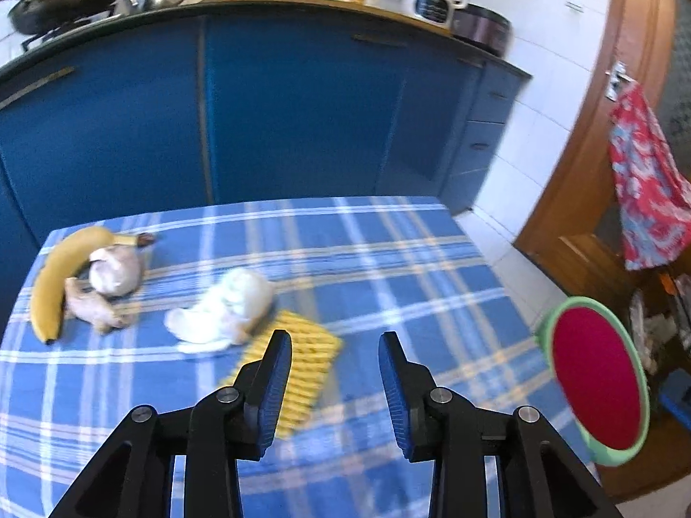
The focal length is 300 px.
Input: Imagine arms parked at each side of the frame. Which arm, left or right, would need to stretch less to reach the tissue located at [222, 313]?
Output: left
Input: The tissue located at [222, 313] sits toward which compass direction, east or west, if this photo was taken with the camera level and looking south?
Output: east
